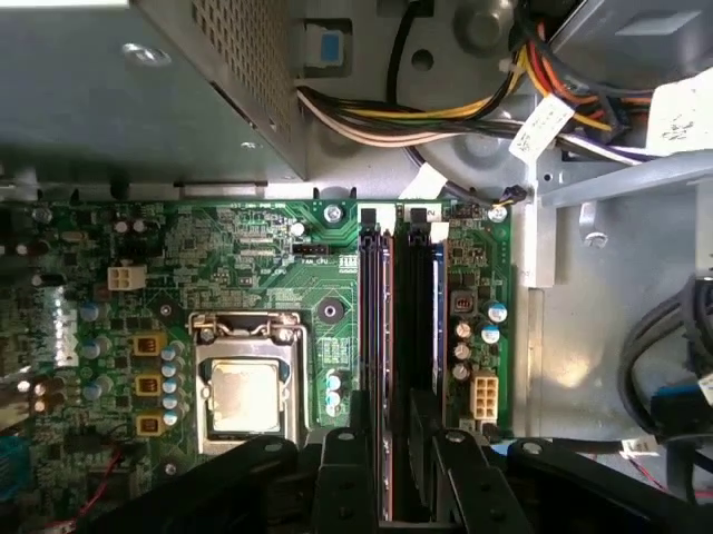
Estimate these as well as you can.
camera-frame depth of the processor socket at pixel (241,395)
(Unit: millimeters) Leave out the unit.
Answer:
197
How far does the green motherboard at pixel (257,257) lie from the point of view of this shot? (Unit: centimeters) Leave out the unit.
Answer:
19.8
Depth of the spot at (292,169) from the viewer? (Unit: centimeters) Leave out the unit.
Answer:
17.1
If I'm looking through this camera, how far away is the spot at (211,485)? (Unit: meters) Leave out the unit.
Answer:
0.084
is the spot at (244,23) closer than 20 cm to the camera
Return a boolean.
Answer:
True
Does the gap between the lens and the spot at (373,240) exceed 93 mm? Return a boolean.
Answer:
True
